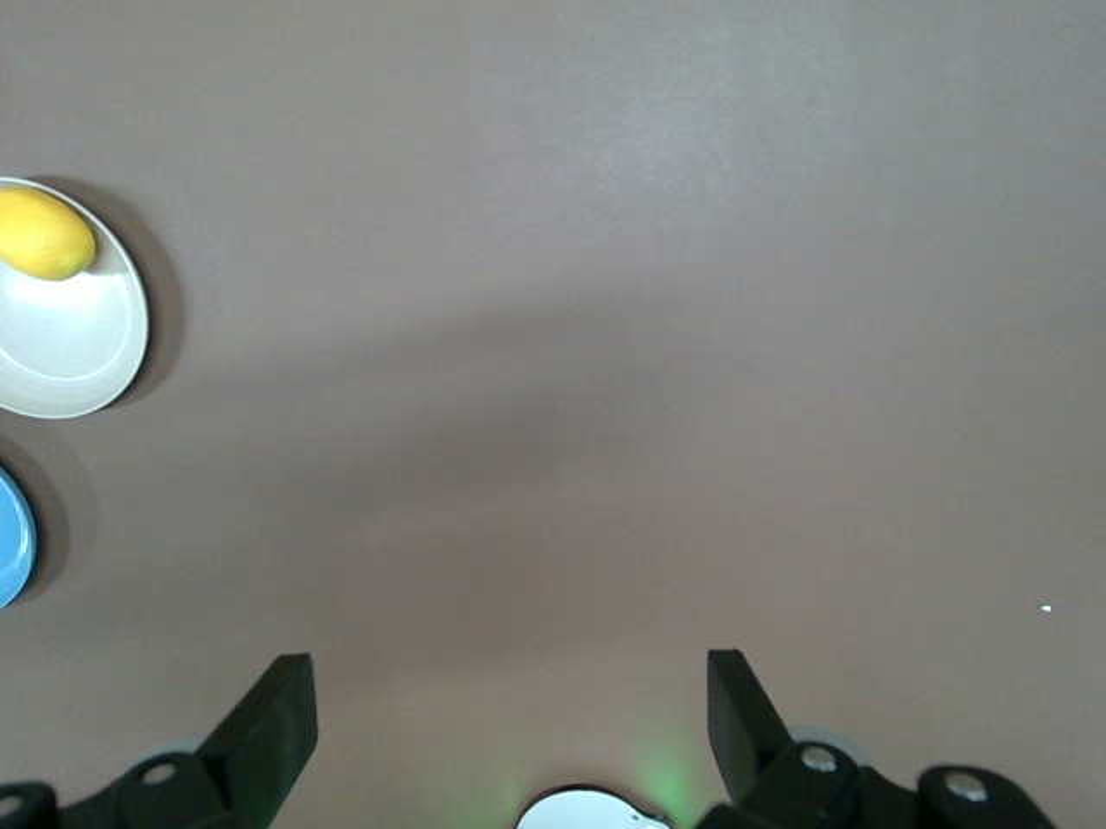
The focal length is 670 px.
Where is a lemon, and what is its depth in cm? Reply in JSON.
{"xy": [44, 234], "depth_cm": 49.4}
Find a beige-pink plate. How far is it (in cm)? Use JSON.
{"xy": [69, 346], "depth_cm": 57.3}
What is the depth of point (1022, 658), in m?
0.62
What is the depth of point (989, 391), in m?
0.55
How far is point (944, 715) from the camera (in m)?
0.64
